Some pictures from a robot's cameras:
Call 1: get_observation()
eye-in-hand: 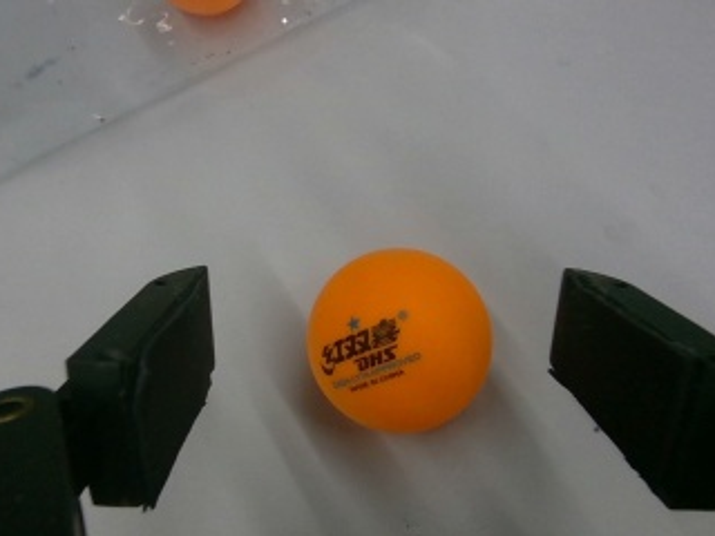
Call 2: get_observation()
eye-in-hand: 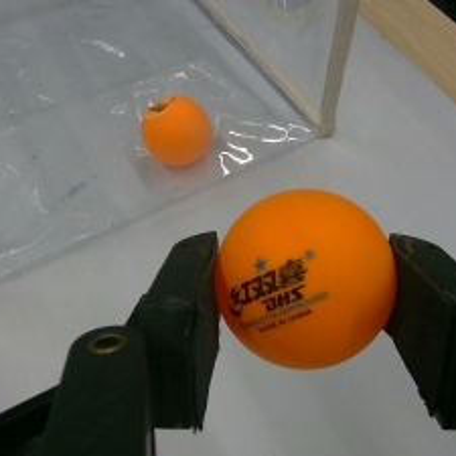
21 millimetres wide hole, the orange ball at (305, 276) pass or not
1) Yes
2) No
2
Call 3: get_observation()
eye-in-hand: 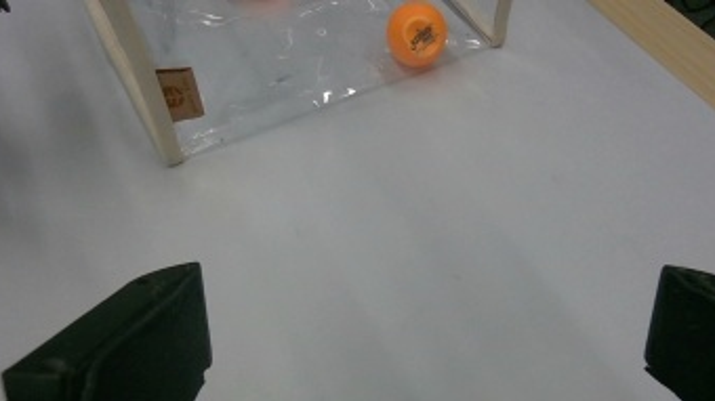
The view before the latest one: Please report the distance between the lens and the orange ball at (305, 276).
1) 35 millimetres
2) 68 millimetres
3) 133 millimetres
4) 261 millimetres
2
